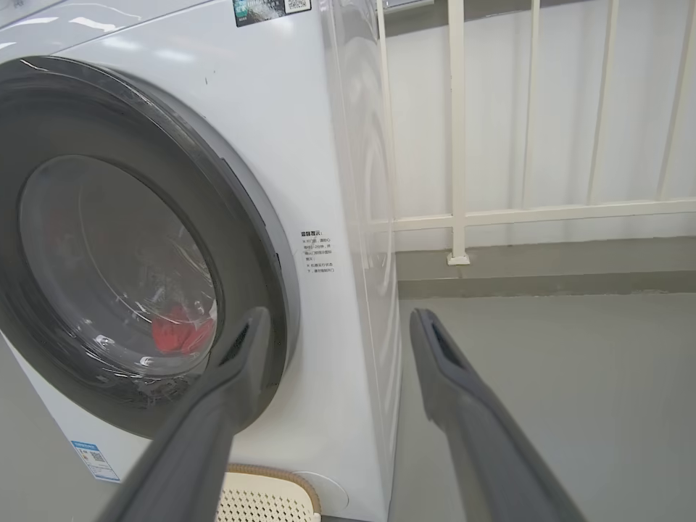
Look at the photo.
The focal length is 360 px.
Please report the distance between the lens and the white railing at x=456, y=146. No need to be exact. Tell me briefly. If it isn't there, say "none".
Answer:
The depth is 1215 millimetres.
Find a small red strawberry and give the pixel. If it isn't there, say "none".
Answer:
none
